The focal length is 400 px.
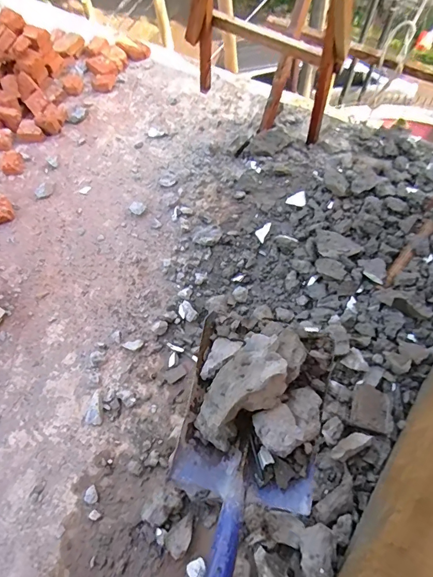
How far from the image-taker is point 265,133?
179.1cm

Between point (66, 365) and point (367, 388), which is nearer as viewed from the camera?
point (367, 388)

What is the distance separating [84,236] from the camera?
5.524 ft

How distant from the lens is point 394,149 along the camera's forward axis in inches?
69.33

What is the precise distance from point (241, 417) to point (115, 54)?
2187 mm

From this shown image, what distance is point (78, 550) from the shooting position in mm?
1145

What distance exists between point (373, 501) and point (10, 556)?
3.432ft

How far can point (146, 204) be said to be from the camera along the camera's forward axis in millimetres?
1740

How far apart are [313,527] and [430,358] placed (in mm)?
621

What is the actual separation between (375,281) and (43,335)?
1234 mm

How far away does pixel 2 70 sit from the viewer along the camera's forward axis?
1915 mm

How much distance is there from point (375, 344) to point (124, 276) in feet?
3.171

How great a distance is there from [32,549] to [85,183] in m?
1.419

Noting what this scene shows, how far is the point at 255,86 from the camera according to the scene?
81.37 inches

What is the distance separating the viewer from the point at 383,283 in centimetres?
141.0

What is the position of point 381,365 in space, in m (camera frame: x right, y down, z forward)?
(0.533, 0.248, 1.289)

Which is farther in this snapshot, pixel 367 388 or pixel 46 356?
pixel 46 356

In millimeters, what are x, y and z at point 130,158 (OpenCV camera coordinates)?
(-404, -607, 1871)

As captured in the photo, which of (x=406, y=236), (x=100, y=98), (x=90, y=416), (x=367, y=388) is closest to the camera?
(x=367, y=388)

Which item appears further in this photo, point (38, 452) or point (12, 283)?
point (12, 283)

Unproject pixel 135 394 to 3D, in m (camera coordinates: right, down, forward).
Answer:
(-0.275, 0.362, 1.354)

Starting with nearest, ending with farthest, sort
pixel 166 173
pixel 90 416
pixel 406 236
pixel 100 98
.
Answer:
pixel 90 416 < pixel 406 236 < pixel 166 173 < pixel 100 98

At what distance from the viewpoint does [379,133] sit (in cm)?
181.9
